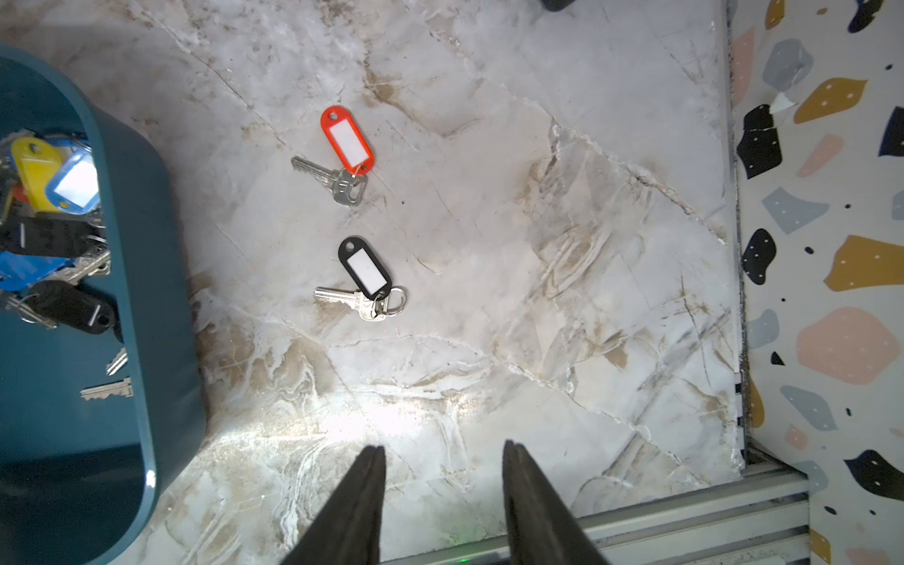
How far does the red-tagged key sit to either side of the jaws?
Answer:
7.9 centimetres to the left
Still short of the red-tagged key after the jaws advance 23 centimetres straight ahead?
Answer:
No
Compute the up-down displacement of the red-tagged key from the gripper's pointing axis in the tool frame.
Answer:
8.1 centimetres up
